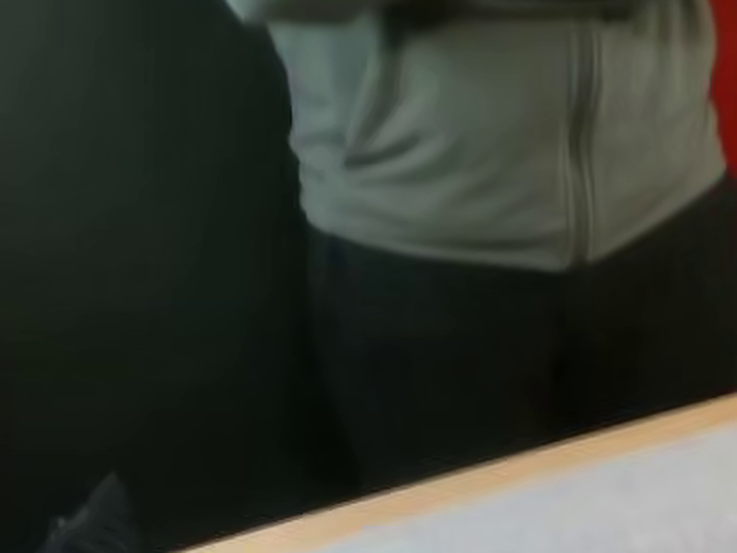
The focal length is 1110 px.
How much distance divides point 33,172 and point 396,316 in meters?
0.35

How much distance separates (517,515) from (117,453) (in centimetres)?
48.5

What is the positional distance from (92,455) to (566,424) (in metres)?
0.44

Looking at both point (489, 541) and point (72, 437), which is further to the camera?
point (72, 437)

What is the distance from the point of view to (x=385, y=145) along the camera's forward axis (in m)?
0.76

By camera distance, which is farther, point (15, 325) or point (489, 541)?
point (15, 325)

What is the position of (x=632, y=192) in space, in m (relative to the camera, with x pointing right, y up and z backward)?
(0.188, 0.060, -0.789)

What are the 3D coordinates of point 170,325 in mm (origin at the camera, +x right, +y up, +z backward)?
(-179, -45, -1010)

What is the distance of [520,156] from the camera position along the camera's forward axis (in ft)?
2.48

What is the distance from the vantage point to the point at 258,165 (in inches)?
38.53

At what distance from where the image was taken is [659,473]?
2.246 feet

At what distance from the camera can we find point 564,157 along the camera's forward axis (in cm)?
76.0

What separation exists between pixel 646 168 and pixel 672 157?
0.02m

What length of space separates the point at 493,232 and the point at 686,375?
8.23 inches

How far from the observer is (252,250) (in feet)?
3.28

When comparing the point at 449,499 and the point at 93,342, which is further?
the point at 93,342

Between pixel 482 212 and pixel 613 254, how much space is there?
0.11 metres

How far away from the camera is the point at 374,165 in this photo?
2.558 ft

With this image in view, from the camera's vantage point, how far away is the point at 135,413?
3.374 feet

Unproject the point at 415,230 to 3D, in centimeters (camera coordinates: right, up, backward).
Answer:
(3.3, 3.3, -79.7)

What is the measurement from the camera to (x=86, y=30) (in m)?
0.93
